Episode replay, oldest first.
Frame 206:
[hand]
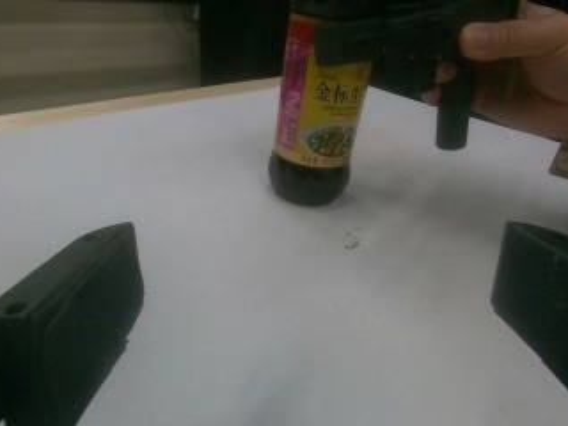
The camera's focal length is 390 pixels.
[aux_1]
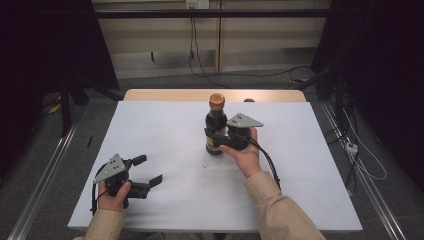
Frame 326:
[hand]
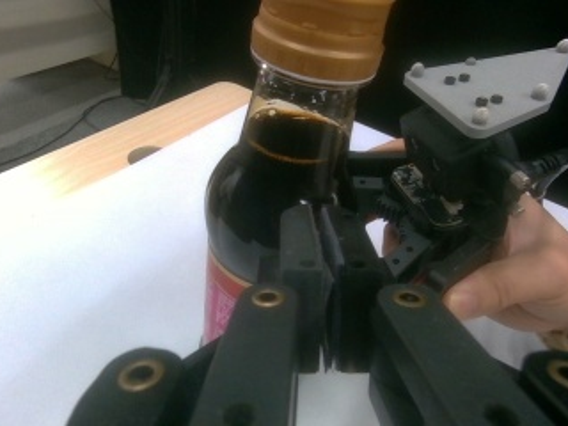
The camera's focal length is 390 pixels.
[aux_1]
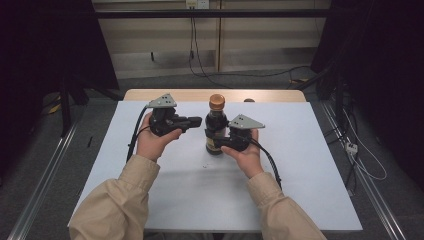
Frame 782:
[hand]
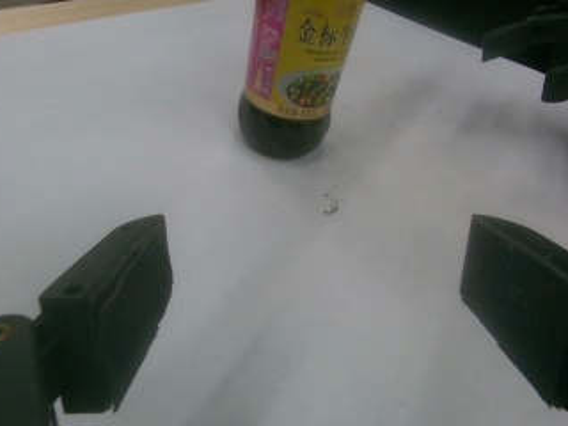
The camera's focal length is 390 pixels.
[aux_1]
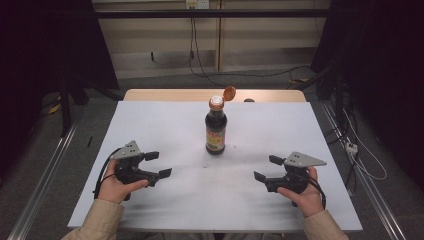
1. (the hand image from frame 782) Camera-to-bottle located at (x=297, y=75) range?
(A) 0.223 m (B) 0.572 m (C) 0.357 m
(A) 0.223 m
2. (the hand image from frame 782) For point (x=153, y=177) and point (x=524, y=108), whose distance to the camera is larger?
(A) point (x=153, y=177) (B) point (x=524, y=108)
(B) point (x=524, y=108)
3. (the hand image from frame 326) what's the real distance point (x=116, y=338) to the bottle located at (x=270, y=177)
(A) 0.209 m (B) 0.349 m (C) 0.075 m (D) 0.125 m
(A) 0.209 m
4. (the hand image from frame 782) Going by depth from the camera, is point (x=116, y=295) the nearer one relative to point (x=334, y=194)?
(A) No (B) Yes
(B) Yes
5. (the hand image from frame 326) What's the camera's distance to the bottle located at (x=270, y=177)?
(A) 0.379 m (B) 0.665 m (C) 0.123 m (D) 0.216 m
(C) 0.123 m
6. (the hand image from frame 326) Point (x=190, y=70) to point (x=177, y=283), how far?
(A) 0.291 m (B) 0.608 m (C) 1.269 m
(C) 1.269 m
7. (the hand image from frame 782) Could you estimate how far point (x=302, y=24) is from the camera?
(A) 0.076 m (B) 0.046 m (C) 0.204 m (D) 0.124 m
(C) 0.204 m
